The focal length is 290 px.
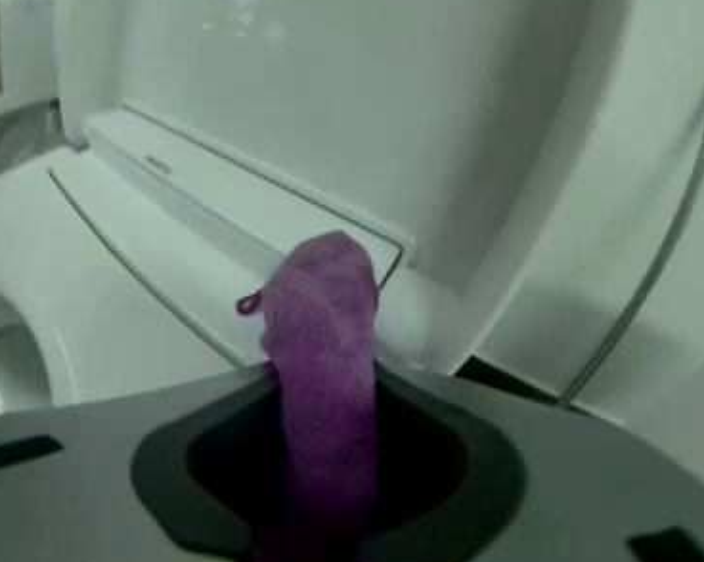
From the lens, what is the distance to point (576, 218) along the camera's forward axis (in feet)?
1.26

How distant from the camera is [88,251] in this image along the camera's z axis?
0.472ft

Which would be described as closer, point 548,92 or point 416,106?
point 548,92

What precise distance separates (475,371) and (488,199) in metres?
0.61

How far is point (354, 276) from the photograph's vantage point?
0.11 m

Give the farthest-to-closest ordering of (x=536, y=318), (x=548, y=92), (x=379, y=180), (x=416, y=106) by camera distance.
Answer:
(x=536, y=318), (x=379, y=180), (x=416, y=106), (x=548, y=92)

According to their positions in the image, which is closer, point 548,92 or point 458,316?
point 548,92

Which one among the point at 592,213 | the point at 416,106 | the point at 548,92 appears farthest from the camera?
the point at 592,213

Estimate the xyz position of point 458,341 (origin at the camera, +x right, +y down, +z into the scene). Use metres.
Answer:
(0.046, 0.027, 0.125)

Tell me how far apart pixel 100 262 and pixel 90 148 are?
157 millimetres

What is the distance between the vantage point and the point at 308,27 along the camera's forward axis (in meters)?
0.12

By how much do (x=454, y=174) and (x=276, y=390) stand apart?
0.12m

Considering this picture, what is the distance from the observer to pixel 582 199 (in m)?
0.36

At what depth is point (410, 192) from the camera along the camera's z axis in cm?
14.3

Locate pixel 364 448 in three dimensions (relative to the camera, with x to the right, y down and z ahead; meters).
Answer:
(0.005, 0.058, 0.096)

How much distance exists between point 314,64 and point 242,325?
0.480ft

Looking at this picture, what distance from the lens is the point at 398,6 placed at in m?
0.10

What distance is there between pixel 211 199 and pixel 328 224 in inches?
2.78

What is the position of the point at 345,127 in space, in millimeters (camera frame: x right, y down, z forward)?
(-3, -82, 139)

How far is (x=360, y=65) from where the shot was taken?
0.394 ft

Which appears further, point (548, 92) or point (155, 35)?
point (155, 35)

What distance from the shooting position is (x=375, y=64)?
0.12 metres

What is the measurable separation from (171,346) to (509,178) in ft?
0.58
